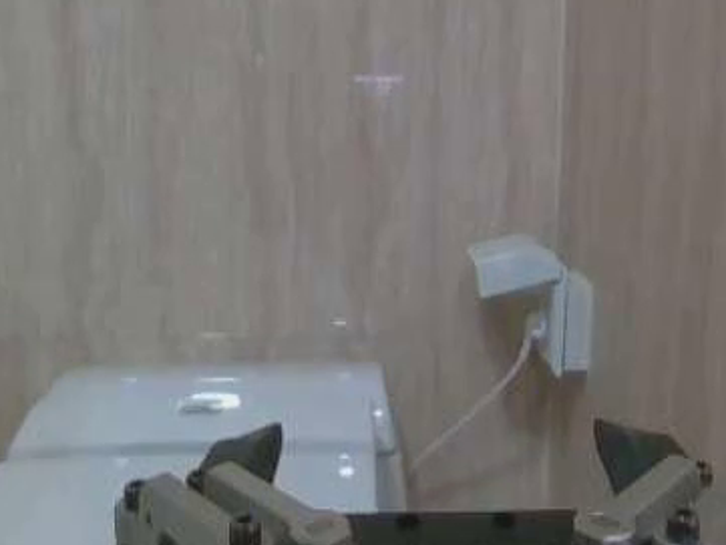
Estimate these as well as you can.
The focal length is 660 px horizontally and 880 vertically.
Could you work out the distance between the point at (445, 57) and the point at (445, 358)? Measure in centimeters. around 34.0 cm
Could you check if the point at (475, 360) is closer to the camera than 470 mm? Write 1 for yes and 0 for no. 0
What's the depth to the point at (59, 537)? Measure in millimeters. around 604 mm
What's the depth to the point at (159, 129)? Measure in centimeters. around 94.3 cm
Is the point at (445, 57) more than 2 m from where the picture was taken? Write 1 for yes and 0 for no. 0
